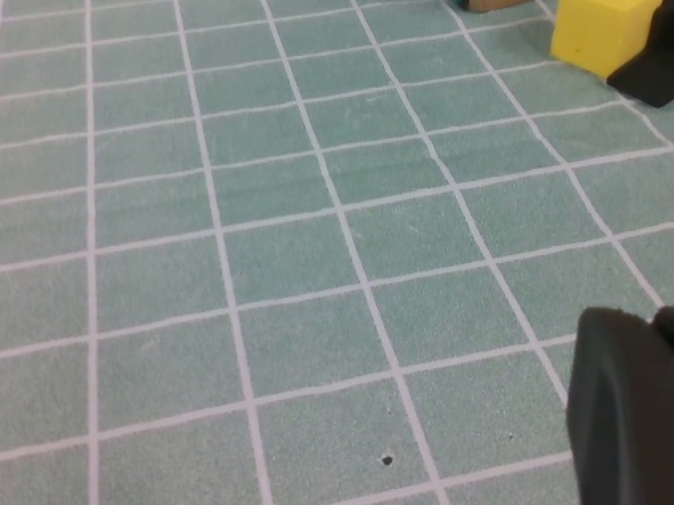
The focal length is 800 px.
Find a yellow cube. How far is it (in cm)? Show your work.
Pixel: (608, 7)
Opposite edges: (560, 3), (646, 38)
Size in the image = sqrt((646 - 560)^2 + (38 - 3)^2) = 93 px
True size ≈ 4.4 cm
Depth = focal length * true size / size in the image = 800 * 4.4 / 93 = 37.8 cm
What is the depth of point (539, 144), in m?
0.358
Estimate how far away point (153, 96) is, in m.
0.410
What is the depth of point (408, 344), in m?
0.276
